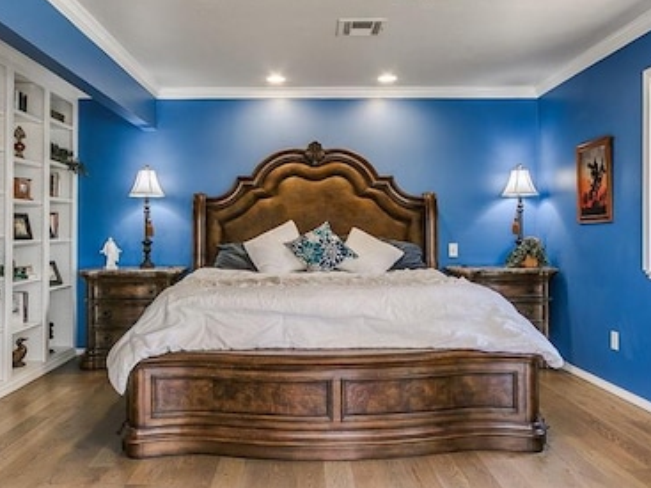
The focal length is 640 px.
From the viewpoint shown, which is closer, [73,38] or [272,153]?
[73,38]

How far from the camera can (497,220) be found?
19.6ft

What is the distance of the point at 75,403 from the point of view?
168 inches

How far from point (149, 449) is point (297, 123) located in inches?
136

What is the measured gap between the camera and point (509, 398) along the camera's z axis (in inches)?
133

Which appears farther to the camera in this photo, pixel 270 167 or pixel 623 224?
pixel 270 167

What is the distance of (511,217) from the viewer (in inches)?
235

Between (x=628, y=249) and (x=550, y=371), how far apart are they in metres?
1.40

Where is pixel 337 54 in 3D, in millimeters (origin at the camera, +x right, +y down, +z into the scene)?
(94, -1438, 4750)

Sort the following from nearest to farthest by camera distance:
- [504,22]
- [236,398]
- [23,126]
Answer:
[236,398]
[504,22]
[23,126]

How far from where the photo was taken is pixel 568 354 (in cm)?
529

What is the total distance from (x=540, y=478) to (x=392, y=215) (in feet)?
10.4

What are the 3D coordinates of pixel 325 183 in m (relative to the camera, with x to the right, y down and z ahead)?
(0.00, -0.55, 5.77)

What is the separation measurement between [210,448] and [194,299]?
2.51 ft

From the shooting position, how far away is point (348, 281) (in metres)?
4.09

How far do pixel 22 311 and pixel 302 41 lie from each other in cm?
299

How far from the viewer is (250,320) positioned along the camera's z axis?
3365mm

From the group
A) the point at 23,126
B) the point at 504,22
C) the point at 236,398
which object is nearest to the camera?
the point at 236,398

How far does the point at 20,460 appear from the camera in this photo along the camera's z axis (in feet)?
10.5

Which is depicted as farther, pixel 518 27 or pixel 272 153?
pixel 272 153

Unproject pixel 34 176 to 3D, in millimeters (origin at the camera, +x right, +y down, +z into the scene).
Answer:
(-2376, -554, 5154)

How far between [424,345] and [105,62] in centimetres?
292

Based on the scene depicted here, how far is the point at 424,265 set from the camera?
18.7 ft
